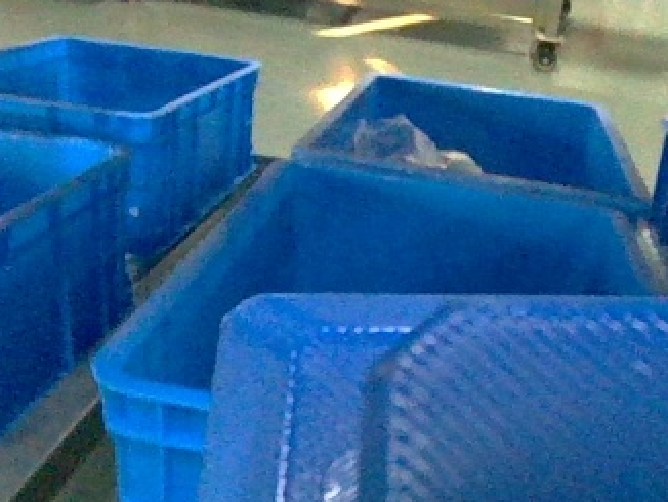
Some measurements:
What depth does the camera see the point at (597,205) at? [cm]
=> Somewhere near 74.7 cm.
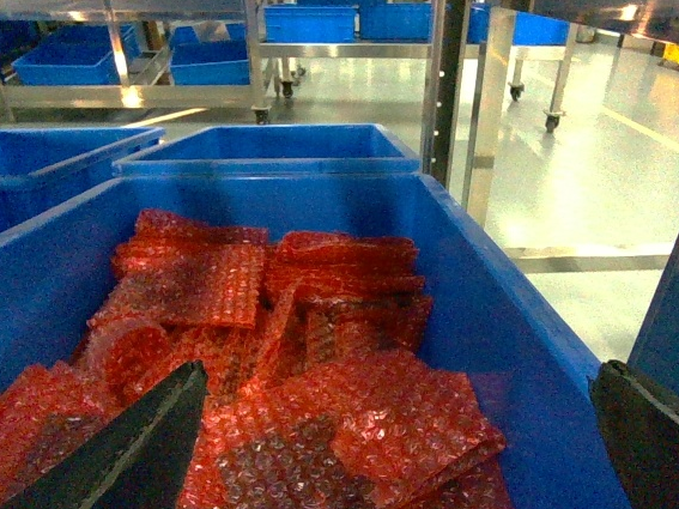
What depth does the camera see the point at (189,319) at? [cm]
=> Somewhere near 38.3 cm.
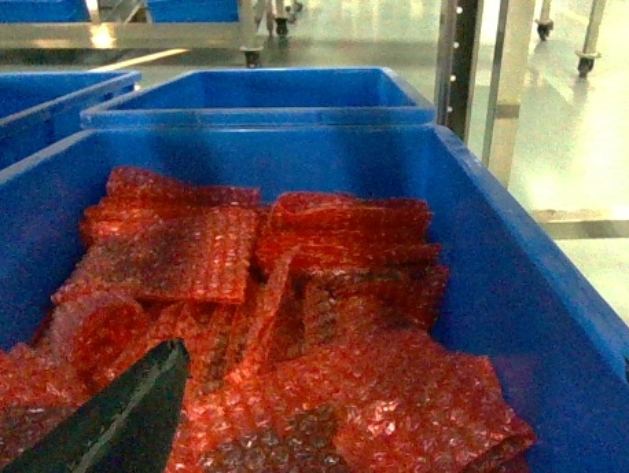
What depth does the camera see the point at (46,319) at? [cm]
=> Somewhere near 42.0 cm.
